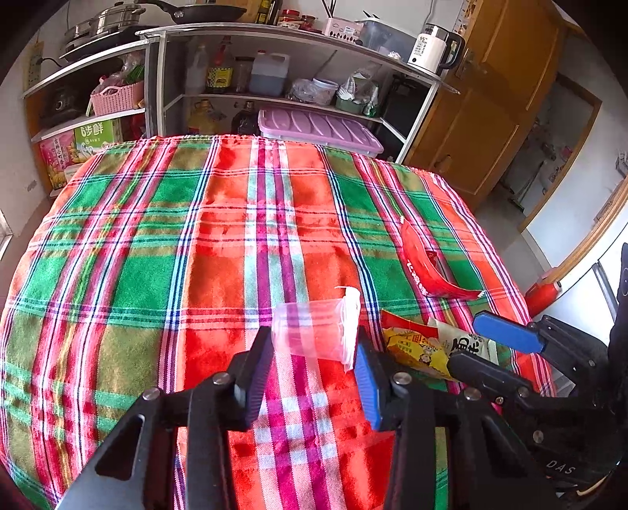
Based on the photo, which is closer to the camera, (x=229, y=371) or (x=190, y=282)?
(x=229, y=371)

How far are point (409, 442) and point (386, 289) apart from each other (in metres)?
0.141

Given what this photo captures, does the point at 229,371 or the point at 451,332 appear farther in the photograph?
the point at 451,332

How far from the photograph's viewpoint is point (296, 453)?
99 mm

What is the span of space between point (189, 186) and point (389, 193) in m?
0.229

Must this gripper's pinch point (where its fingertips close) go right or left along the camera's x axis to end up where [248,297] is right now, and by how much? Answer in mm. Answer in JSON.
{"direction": "left", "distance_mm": 39}

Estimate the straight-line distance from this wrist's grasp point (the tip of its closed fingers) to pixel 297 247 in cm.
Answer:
7.6

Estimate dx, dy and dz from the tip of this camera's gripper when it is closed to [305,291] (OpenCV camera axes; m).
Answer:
(-0.003, -0.021, 0.032)

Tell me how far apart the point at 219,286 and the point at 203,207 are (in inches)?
3.18

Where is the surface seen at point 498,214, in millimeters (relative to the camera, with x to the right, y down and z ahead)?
(1880, -563, 1837)

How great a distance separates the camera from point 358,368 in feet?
0.325

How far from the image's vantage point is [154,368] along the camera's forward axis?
0.344ft

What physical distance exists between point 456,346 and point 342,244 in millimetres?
125

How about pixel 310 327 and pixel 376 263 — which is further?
pixel 376 263

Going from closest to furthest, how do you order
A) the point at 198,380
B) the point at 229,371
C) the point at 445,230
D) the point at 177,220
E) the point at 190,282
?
the point at 229,371 < the point at 198,380 < the point at 190,282 < the point at 177,220 < the point at 445,230

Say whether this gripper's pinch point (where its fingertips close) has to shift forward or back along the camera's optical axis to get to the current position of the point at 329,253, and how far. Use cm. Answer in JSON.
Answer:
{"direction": "forward", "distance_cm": 5.6}

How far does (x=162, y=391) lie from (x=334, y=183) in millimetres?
239

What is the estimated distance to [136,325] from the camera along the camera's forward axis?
11.6 cm

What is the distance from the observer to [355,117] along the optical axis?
102.9 centimetres

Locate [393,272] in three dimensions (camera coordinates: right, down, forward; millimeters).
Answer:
(70, 2, 196)

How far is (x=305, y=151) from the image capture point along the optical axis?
0.885 feet

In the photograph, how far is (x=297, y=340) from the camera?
0.117 m

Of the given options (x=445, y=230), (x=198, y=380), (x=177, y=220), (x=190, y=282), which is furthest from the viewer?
(x=445, y=230)

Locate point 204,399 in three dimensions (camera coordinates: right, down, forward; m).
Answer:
(-0.034, 0.042, 0.065)

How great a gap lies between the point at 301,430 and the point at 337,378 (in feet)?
0.125

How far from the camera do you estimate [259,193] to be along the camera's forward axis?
212mm

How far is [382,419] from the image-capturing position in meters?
0.064
